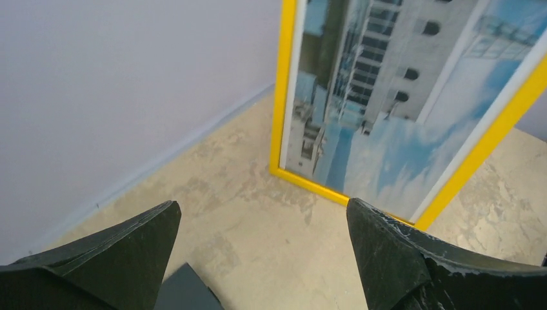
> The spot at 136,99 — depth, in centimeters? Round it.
The camera is 54 centimeters from the spot at 136,99.
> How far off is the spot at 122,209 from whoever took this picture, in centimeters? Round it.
Depth: 58 centimeters.
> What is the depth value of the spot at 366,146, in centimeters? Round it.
47 centimeters, roughly.
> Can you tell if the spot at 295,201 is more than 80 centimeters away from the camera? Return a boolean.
false
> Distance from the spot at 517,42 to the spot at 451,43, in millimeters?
Around 62 millimeters, point to point.
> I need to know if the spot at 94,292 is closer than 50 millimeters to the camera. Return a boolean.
false
